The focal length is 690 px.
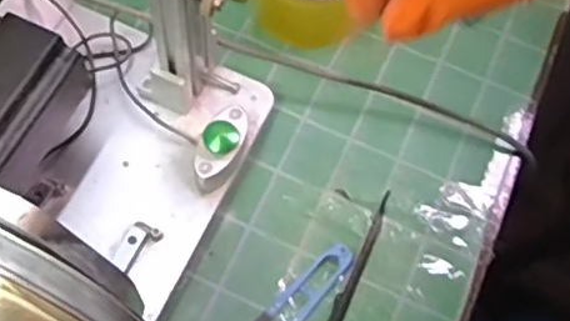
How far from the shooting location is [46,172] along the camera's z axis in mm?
473

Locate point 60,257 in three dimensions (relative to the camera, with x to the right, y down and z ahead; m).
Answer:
(-0.089, 0.039, 0.273)

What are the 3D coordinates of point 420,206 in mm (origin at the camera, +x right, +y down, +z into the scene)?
(97, 33, 501)

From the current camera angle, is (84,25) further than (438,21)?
Yes

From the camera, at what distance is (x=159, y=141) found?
19.32 inches

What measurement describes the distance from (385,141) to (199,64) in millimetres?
150

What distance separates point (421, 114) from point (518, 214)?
200 millimetres

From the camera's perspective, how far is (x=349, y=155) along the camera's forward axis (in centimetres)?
51.8

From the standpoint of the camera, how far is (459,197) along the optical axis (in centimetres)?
50.6

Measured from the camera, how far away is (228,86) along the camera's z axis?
1.679 feet

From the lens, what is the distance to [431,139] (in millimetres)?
530

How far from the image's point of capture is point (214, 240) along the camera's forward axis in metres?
0.48

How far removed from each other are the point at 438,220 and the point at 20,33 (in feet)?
0.99

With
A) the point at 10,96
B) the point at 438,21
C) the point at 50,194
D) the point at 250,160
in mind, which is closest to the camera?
the point at 438,21

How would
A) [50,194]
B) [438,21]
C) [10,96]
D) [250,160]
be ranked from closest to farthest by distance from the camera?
[438,21], [10,96], [50,194], [250,160]

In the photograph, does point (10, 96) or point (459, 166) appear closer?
point (10, 96)

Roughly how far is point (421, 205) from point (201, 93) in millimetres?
179

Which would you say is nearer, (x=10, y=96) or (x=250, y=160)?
(x=10, y=96)

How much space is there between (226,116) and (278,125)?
2.48 inches

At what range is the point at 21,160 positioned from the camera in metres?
0.42

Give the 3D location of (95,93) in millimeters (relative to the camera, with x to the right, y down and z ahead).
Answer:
(-137, -49, 501)

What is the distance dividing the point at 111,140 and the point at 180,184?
6.1cm

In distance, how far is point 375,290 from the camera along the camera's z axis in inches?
18.66
